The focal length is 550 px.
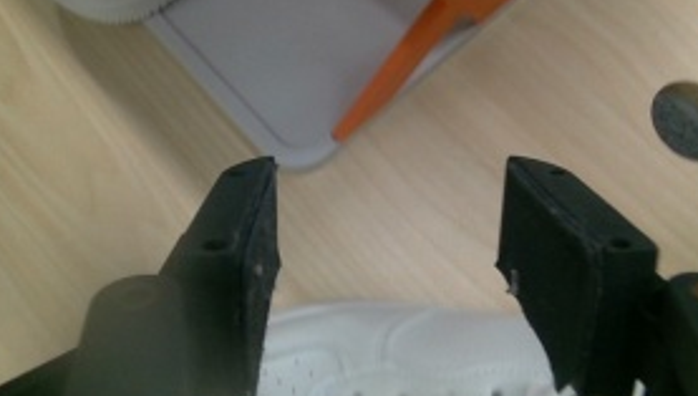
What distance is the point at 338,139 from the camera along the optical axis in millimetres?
278

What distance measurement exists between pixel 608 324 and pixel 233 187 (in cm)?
6.0

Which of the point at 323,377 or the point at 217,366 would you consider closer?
the point at 217,366

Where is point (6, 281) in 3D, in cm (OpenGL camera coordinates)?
(-16.6, -4.0, -26.4)

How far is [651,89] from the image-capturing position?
1.038 feet

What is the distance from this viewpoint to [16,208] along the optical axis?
0.273m

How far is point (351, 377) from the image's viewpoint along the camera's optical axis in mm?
200

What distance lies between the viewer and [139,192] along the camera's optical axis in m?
0.279

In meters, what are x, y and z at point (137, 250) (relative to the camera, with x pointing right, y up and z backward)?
(-0.105, -0.026, -0.272)

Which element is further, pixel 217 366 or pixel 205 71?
pixel 205 71

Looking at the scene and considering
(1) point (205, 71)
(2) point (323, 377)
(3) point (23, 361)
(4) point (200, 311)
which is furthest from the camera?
(1) point (205, 71)

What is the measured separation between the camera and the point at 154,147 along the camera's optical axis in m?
0.285

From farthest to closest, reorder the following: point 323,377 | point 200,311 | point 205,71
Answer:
1. point 205,71
2. point 323,377
3. point 200,311

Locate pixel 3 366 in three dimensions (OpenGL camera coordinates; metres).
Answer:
(-0.160, -0.078, -0.255)

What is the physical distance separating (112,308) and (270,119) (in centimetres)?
22.6

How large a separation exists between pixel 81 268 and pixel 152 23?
135mm

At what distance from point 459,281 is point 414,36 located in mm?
123

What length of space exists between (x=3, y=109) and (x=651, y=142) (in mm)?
356

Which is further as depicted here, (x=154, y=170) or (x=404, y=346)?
(x=154, y=170)

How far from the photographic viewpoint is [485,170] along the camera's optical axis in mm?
297

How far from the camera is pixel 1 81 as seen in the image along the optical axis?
0.288 m

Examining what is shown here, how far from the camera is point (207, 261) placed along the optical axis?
0.235 ft

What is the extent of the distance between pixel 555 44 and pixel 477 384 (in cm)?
21.6
